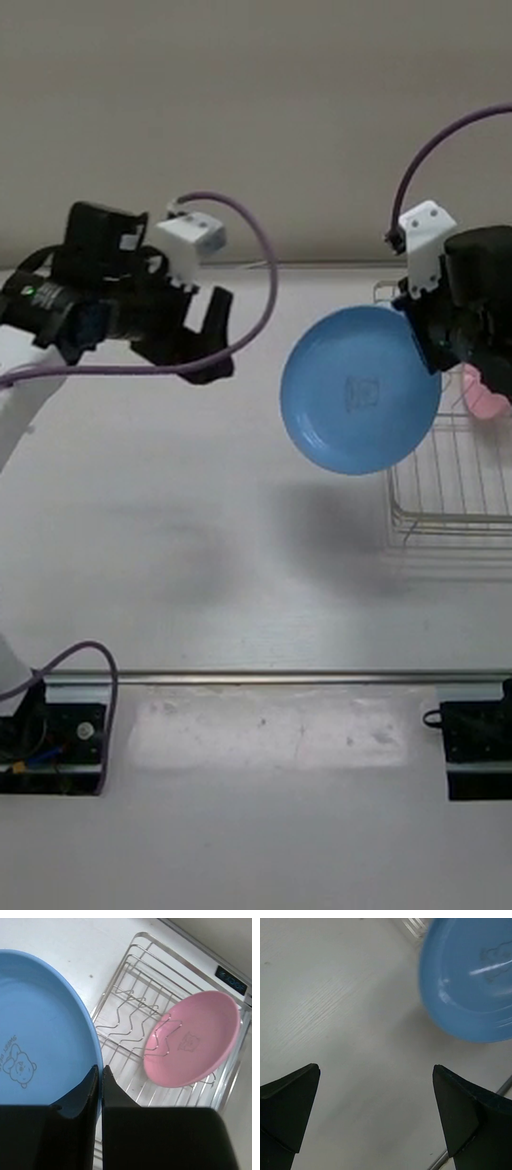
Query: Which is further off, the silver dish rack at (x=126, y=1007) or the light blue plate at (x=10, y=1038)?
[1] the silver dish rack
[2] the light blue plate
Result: 1
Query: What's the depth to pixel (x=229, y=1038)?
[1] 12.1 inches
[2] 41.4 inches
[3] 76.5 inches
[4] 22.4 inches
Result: 1
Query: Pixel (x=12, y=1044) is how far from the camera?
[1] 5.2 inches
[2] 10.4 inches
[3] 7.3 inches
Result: 3
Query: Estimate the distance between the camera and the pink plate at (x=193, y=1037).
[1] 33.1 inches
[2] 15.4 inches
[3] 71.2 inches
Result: 2
